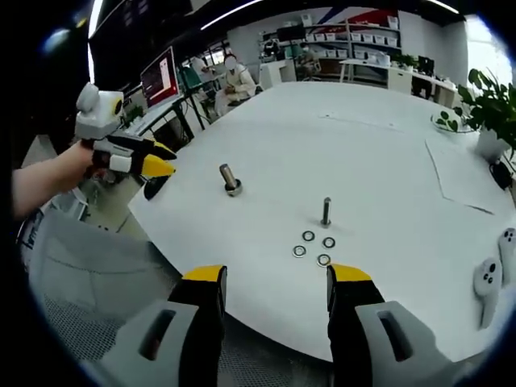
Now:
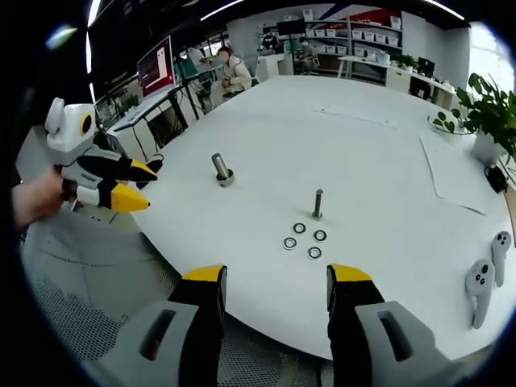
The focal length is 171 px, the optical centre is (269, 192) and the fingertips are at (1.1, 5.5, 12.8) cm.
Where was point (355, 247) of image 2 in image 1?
[364, 253]
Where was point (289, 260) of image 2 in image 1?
[298, 267]
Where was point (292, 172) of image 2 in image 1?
[299, 180]
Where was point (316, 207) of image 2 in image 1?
[324, 215]
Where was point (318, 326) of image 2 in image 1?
[321, 329]
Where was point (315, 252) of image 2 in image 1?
[324, 259]
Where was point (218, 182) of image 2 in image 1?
[226, 192]
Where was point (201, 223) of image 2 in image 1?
[210, 233]
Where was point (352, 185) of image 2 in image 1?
[359, 192]
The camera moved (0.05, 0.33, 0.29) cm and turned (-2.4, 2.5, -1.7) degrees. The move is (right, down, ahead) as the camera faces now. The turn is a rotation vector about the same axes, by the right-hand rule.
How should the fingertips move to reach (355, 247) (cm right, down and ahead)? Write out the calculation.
Same point in image 1: (364, 253)
Lens distortion: too large to triangulate
Depth ≈ 21.3 cm
Right of the camera ≈ 12.4 cm
Down from the camera ≈ 8.0 cm
Offset = (right, down, depth) - fingertips = (12.4, 8.0, 21.3) - (1.1, 5.5, 12.8) = (11.3, 2.5, 8.5) cm
Between the fingers? no
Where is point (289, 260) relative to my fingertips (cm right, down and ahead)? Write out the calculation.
Same point in image 1: (298, 267)
Lens distortion: small
Corrected for the turn = (298, 267) rotated by (2.4, -2.5, 1.7) degrees = (288, 259)
Shift in x = 288 - 289 = -1 px, too small to triangulate
Depth ≈ 22.2 cm
Right of the camera ≈ 2.7 cm
Down from the camera ≈ 9.4 cm
Offset = (right, down, depth) - fingertips = (2.7, 9.4, 22.2) - (1.1, 5.5, 12.8) = (1.6, 3.9, 9.4) cm
Between the fingers? no
